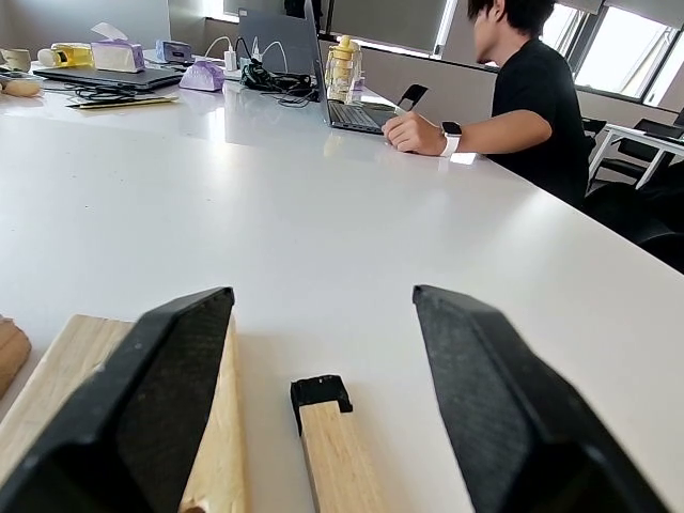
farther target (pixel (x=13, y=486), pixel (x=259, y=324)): pixel (x=259, y=324)
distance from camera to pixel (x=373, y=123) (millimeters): 792
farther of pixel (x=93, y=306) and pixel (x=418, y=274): pixel (x=418, y=274)
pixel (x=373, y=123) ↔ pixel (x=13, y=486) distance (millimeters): 860
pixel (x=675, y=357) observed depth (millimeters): 233
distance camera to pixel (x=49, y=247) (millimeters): 218
